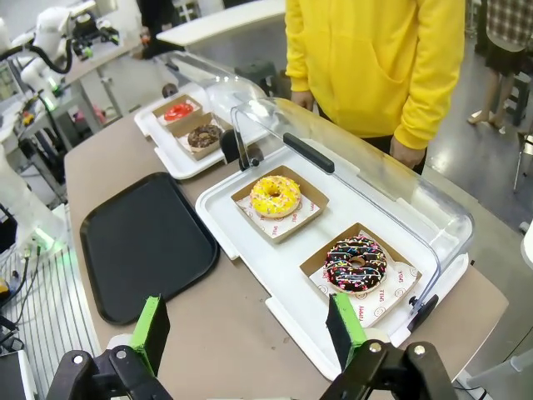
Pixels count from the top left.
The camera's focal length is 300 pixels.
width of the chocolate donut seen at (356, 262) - 0.092 m
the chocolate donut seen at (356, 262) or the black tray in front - The chocolate donut
